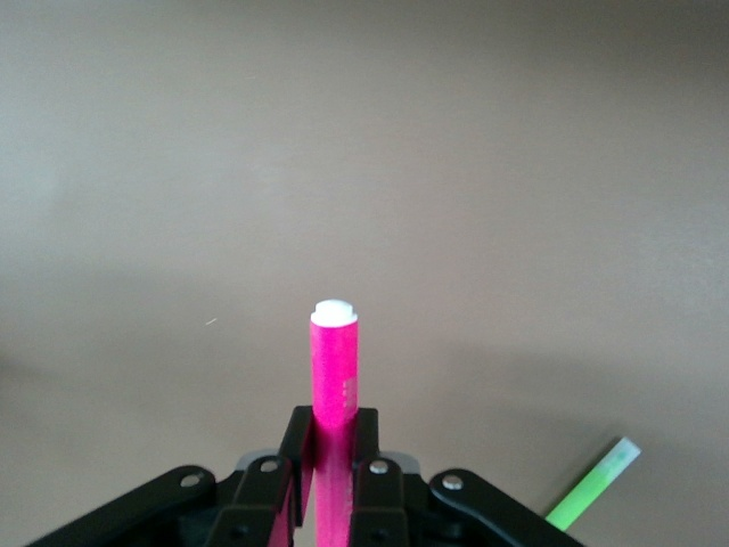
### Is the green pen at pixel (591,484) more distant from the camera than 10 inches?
yes

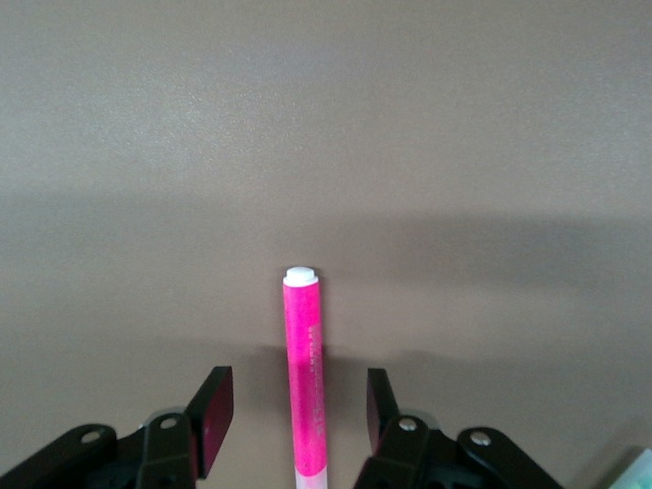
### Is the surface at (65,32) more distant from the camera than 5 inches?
yes

